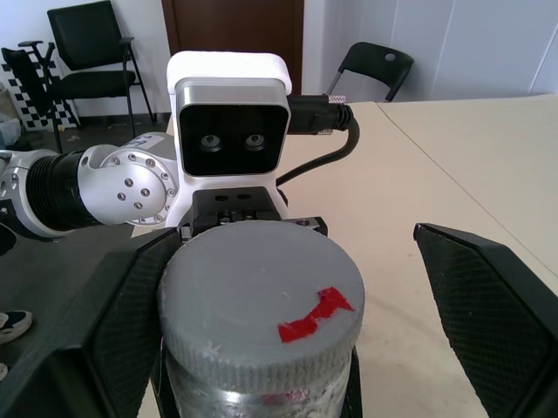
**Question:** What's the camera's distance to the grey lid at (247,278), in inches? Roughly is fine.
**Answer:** Around 3 in.

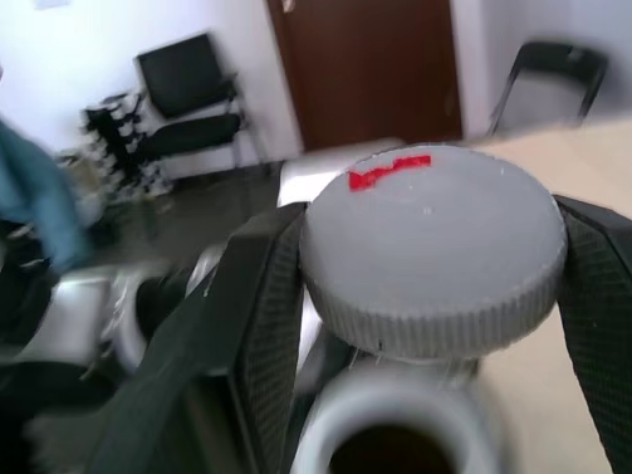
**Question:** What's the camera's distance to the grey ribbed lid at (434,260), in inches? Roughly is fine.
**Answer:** Around 3 in.

